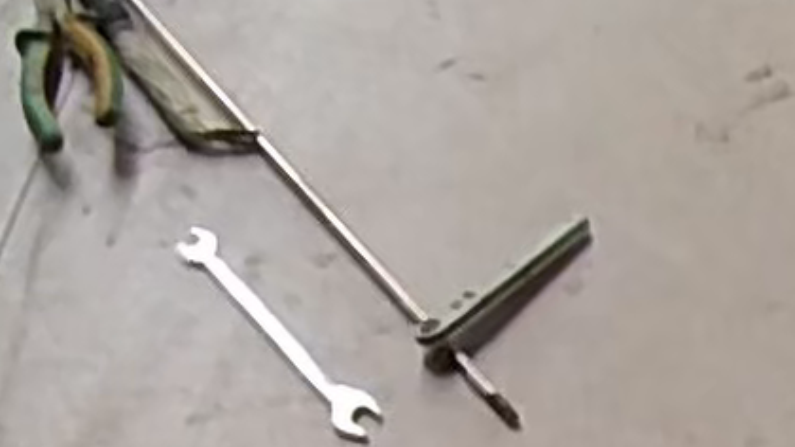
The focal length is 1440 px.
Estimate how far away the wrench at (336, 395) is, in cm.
66.6
